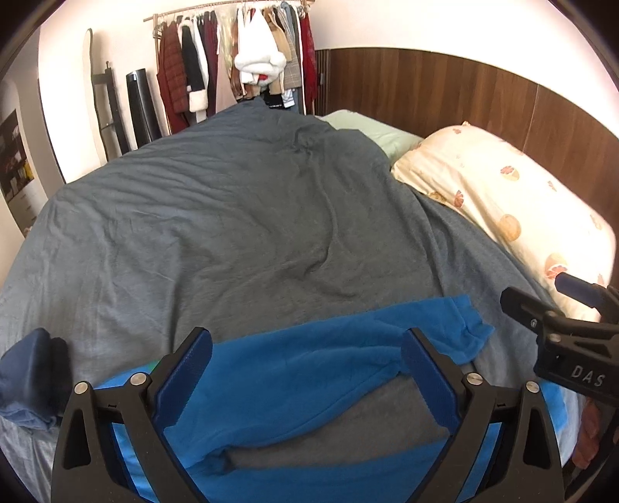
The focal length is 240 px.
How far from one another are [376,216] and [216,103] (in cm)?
123.1

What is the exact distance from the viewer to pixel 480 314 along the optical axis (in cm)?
29.2

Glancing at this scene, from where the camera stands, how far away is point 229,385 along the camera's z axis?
0.250m

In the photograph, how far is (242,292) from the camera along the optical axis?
13.86 inches

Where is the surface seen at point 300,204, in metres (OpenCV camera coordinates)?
(-0.012, -0.124, 0.501)

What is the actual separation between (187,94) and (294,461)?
1481 mm

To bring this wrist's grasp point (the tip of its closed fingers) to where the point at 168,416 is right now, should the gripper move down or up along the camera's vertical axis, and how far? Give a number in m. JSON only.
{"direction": "down", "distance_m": 0.018}

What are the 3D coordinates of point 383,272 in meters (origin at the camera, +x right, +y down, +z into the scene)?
(0.127, 0.016, 0.374)

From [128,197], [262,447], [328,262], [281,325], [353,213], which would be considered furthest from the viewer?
[128,197]

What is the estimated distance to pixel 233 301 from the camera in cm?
34.2

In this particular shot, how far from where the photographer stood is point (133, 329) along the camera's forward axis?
0.300 meters

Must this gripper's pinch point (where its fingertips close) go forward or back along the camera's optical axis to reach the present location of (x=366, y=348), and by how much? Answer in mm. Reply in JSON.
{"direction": "forward", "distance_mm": 137}

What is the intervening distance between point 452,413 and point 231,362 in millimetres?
265

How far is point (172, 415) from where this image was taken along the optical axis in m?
0.061

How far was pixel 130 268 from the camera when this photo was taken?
0.388 meters

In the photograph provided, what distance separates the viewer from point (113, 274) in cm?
37.6

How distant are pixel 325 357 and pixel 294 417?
0.082 metres

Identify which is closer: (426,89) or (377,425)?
(377,425)

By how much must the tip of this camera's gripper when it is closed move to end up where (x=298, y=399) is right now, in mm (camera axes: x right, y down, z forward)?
(-9, 124, 112)

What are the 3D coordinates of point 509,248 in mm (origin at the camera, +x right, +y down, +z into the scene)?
(397, -28, 337)

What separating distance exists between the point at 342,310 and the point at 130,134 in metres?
1.831

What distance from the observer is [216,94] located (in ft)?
3.400

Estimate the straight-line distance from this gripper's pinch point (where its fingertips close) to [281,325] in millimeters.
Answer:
197

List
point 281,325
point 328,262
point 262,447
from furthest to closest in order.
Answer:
point 328,262 > point 281,325 > point 262,447

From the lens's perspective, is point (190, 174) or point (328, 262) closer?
point (328, 262)

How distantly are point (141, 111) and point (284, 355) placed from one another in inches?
67.94
